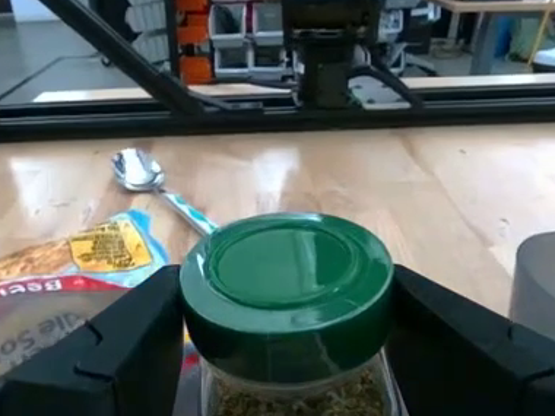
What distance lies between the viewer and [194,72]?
7.920 ft

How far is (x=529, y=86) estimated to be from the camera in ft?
1.776

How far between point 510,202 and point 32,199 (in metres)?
0.361

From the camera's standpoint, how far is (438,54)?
158.94 inches

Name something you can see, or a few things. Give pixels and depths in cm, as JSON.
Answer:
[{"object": "green lid", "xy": [286, 280], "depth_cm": 9.2}]

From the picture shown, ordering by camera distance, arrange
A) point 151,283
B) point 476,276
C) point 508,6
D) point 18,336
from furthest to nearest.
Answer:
point 508,6 > point 476,276 > point 18,336 > point 151,283

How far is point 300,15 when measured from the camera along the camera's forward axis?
430mm

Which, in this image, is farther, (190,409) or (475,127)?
(475,127)

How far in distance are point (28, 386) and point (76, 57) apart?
4518 millimetres

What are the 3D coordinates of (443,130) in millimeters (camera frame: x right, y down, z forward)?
(162, -77, 482)

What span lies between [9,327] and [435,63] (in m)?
4.081

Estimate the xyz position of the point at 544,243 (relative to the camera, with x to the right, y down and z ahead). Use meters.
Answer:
(0.089, 0.012, 0.167)

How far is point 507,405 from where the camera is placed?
66 mm

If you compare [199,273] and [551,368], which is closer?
[551,368]

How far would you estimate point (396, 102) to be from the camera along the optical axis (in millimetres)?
484

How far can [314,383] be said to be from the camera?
0.084m

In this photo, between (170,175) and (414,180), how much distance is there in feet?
0.654

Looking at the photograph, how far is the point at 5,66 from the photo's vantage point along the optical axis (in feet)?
11.866
